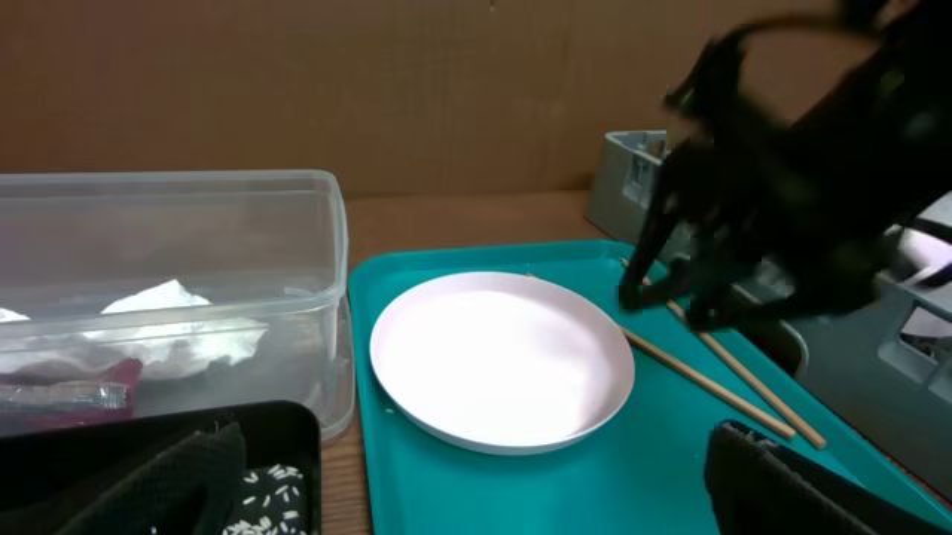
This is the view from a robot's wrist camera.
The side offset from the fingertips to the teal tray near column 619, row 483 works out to 8.3 centimeters right.
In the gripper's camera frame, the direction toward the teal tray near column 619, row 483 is down.
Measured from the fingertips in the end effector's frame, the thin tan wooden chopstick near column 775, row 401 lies 21.4 centimeters right, 16.5 centimeters down and 19.8 centimeters forward.
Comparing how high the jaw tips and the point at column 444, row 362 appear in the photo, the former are lower.
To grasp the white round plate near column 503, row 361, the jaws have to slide right.
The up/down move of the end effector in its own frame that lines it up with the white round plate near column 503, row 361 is 14.7 centimeters down.
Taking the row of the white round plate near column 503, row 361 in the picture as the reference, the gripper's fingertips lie below it.
